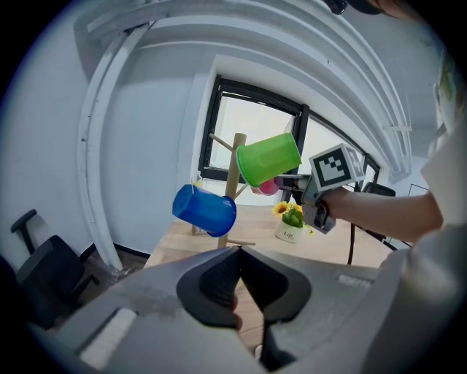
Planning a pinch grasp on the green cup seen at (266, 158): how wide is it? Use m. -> about 0.05m
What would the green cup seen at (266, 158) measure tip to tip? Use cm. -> about 8cm
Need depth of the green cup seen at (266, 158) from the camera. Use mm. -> about 136mm
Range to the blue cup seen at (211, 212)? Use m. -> about 0.14m
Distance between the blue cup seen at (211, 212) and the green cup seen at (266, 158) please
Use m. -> about 0.10m
